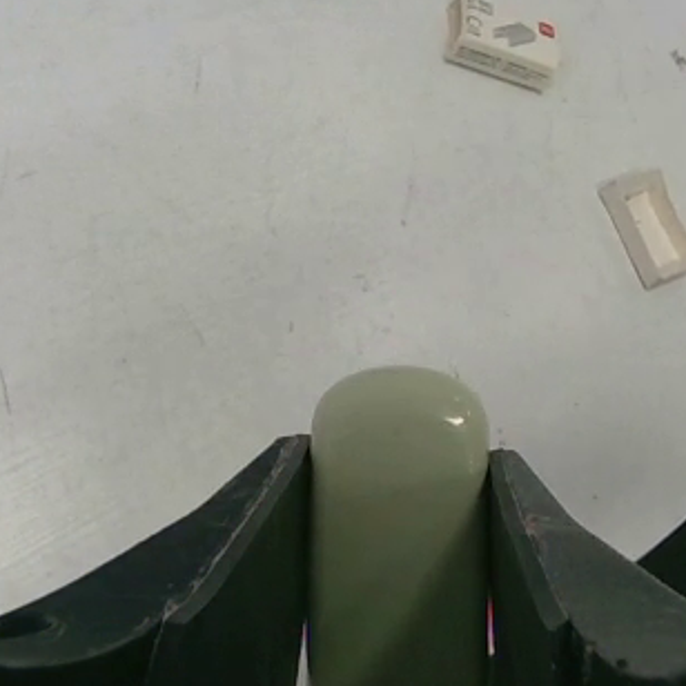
Give me the width of the small white box near (500, 43), please. Use centimeters. Tell me briefly.
3.1 centimetres, roughly.
What is the true length of the small white box near (500, 43), not its size in pixels? Use centimeters. Tell me briefly.
5.4 centimetres, roughly.
What distance separates the small white box near (500, 43) from the camera? Use centimeters. Tell me briefly.
39.9 centimetres or so.
